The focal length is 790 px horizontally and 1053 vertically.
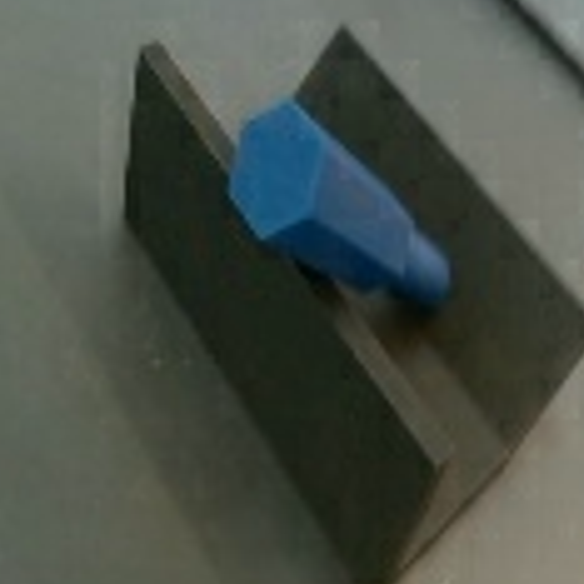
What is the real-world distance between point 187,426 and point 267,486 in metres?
0.03

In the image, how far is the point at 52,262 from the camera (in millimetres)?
238

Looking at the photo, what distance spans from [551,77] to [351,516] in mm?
236

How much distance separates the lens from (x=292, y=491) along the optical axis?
0.22 meters

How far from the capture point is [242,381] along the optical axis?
0.22 m

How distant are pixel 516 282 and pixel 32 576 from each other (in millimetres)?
144

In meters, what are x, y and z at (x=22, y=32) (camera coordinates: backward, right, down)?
(-0.287, -0.094, -0.069)

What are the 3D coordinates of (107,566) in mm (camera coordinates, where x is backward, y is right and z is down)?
(-195, -43, 48)

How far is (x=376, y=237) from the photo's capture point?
0.610ft

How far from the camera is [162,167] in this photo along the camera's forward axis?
0.739ft

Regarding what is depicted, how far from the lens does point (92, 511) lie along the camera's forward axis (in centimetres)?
20.1

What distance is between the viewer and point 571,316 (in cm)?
22.6

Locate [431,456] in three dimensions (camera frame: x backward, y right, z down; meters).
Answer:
(-0.170, 0.031, 0.027)

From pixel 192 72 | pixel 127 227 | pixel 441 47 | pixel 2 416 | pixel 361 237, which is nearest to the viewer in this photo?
pixel 361 237

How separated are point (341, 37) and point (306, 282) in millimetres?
108

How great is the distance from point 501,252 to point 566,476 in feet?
0.19

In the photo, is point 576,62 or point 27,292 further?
point 576,62

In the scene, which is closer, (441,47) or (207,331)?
(207,331)

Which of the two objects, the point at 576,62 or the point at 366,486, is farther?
the point at 576,62

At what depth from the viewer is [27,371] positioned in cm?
21.7

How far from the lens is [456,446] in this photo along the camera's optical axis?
0.743 ft

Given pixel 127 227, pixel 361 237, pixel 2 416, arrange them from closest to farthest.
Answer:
pixel 361 237, pixel 2 416, pixel 127 227
